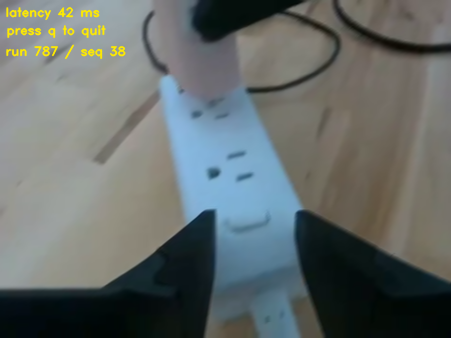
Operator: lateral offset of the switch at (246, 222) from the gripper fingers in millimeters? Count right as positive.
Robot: -4
